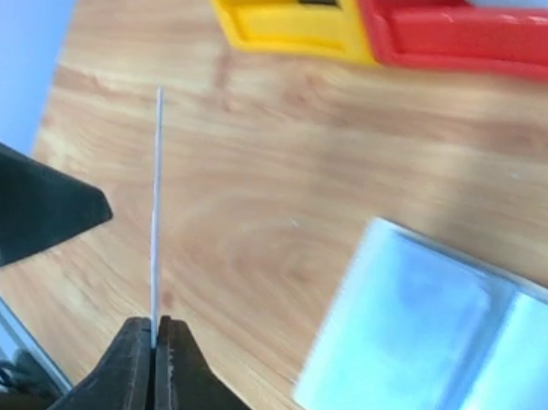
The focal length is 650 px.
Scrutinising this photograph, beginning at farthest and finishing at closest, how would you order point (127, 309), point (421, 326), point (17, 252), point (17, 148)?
1. point (17, 148)
2. point (127, 309)
3. point (421, 326)
4. point (17, 252)

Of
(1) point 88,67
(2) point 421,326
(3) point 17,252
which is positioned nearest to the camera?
(3) point 17,252

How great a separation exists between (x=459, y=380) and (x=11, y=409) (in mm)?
365

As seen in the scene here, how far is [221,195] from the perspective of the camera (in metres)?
0.438

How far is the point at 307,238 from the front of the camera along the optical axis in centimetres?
37.3

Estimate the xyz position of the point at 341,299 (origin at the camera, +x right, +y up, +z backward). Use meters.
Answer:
(0.033, -0.049, -0.340)

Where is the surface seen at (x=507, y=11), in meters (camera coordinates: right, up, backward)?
(0.084, 0.071, -0.264)

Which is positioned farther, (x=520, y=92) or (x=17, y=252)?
(x=520, y=92)

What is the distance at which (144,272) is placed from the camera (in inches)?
19.11

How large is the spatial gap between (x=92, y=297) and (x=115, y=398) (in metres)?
0.465

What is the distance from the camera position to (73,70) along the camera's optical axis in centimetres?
66.7

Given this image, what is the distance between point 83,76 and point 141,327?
1.848 ft

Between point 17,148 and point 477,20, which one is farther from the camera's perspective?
point 17,148

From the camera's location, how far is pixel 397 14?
0.989 feet

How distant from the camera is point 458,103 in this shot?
0.325 metres

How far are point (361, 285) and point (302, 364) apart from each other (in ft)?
0.192

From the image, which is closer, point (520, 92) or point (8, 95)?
point (520, 92)

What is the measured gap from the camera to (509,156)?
0.300 m

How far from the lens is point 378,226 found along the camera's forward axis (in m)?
0.335

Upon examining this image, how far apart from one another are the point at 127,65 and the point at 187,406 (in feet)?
1.731

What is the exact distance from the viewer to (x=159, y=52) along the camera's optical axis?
1.777ft

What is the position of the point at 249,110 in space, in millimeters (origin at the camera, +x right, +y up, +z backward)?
(-18, 61, -436)

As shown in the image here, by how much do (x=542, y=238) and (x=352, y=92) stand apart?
0.136 meters
